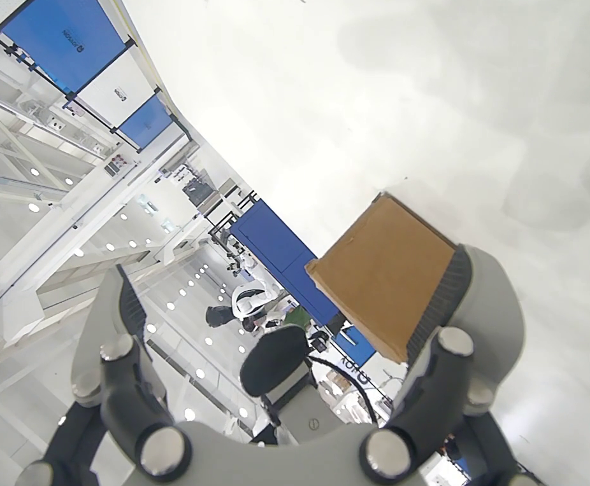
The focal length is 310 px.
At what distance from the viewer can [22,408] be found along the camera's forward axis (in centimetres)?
324.6

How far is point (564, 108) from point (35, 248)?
17.489 ft

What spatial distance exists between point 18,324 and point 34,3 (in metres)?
3.681

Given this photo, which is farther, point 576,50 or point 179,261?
point 179,261

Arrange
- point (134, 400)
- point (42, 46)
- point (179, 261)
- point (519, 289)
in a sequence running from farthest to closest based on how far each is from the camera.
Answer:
point (179, 261) → point (42, 46) → point (519, 289) → point (134, 400)

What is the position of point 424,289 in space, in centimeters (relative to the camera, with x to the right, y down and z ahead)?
(8.8, 3.0, 20.9)

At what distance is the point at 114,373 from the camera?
0.076 m

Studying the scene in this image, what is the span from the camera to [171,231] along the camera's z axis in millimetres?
6487

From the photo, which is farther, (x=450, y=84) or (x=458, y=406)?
(x=450, y=84)

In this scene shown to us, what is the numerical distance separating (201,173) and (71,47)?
3.086 meters

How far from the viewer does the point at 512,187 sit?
0.142 metres

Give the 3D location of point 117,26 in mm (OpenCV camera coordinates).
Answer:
(-2135, -2663, 3425)

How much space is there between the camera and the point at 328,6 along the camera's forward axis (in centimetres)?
14.1

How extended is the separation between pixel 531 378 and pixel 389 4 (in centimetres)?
32.8

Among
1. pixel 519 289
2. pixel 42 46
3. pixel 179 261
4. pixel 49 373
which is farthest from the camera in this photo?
pixel 179 261

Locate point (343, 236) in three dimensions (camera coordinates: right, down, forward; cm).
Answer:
(3.7, -0.5, 22.2)

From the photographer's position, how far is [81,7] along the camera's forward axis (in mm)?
2945

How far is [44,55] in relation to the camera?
3.011 metres

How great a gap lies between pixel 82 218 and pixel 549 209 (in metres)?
5.356

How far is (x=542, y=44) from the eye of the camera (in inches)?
3.59

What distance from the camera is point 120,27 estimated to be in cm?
346.8

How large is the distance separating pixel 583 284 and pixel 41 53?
4.569m
